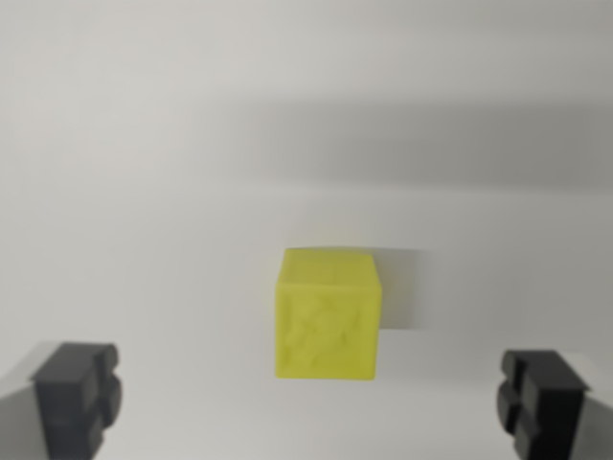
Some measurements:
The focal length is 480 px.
**What does the small yellow cube at x=329, y=289 measure across?**
2.1 in

**What's the depth of the small yellow cube at x=329, y=289 in this frame?**
9.7 in

**What would a ruler say the small yellow cube at x=329, y=289 is, lengthwise?**
3.0 in

